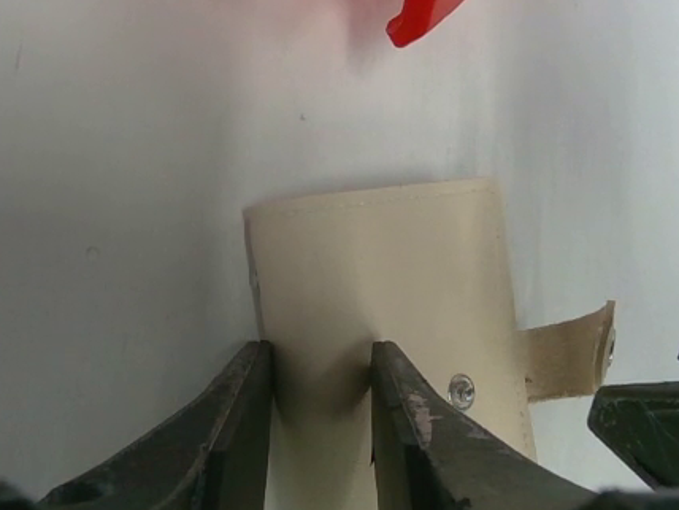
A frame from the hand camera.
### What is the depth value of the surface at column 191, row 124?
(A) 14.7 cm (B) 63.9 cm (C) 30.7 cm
(A) 14.7 cm

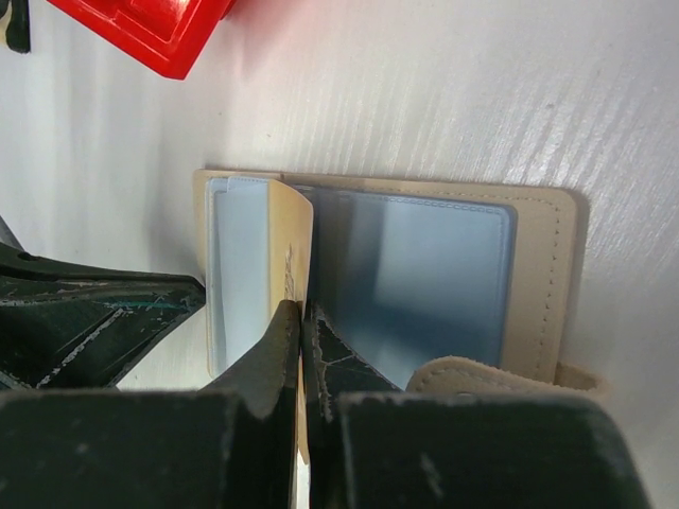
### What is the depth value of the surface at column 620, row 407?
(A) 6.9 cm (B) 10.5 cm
(B) 10.5 cm

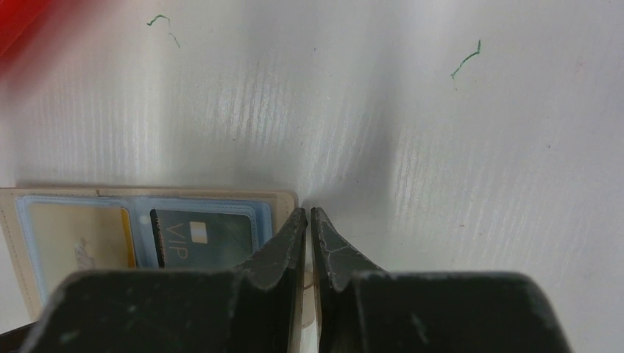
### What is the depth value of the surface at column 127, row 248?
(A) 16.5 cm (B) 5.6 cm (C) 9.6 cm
(A) 16.5 cm

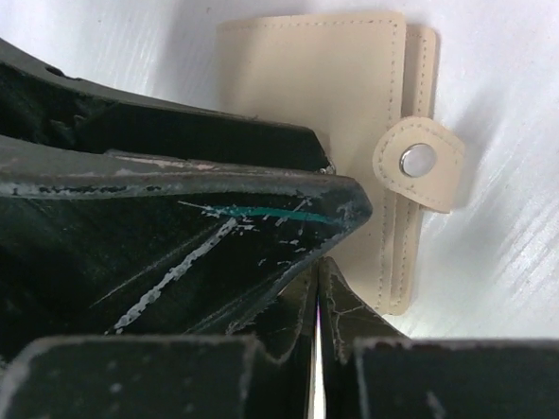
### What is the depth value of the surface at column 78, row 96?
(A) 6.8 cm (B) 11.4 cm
(B) 11.4 cm

